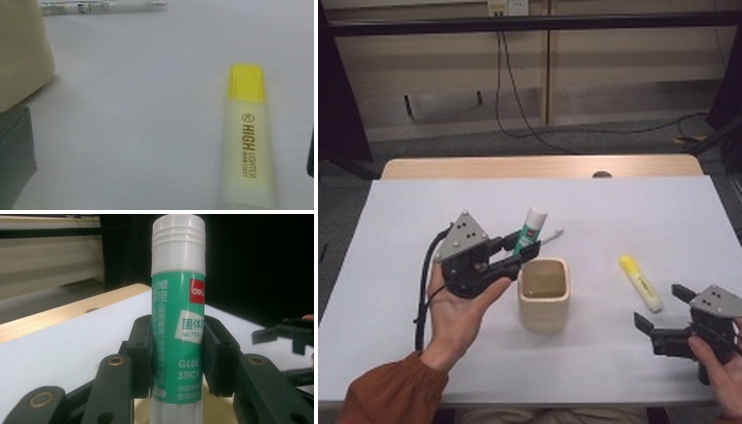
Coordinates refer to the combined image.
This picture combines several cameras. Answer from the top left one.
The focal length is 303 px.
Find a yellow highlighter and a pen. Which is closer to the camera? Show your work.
Yellow highlighter: pixel (247, 143), depth: about 16.1 cm
Pen: pixel (102, 4), depth: about 31.9 cm
Comparison: 16.1 < 31.9
Closer: yellow highlighter
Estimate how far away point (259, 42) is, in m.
0.259
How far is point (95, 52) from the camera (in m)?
0.266
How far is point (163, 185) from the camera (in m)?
0.161
